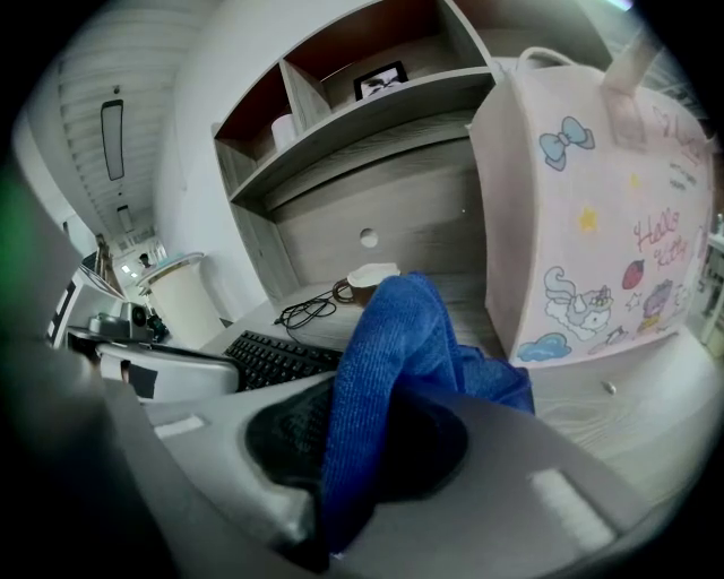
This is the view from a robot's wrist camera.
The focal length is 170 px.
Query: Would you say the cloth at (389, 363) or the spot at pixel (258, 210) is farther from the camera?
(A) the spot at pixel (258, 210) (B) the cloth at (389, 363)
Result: (A)
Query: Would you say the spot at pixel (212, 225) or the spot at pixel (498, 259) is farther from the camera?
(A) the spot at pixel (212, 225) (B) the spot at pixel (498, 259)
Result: (A)
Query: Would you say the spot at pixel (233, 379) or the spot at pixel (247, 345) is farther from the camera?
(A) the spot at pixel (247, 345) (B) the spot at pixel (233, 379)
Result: (A)
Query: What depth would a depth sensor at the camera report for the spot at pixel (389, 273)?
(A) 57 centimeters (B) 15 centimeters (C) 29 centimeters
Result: (C)
